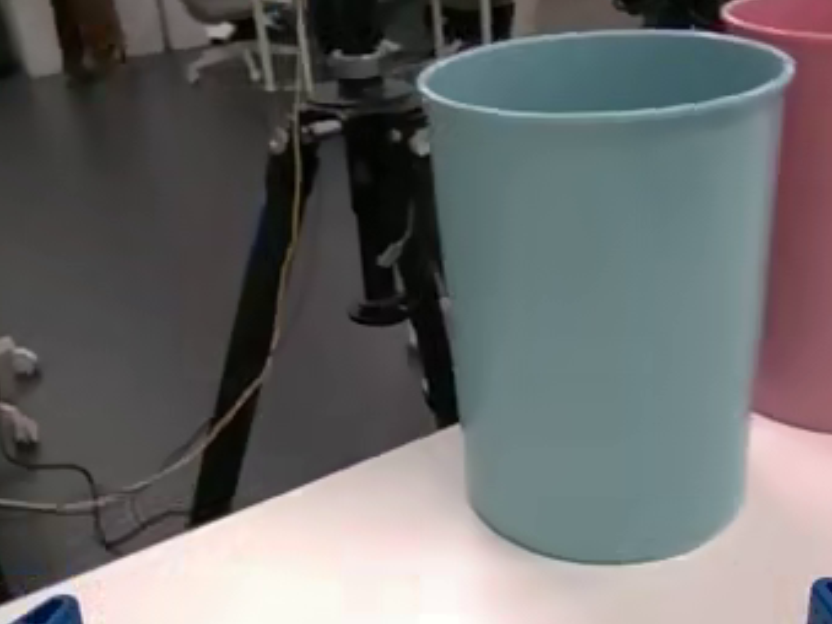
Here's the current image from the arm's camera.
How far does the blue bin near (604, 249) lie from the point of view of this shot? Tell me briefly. Roughly 0.384 m from the viewpoint.
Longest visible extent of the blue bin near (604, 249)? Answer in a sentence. That's around 0.266 m.
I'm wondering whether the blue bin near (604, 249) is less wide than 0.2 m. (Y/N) Y
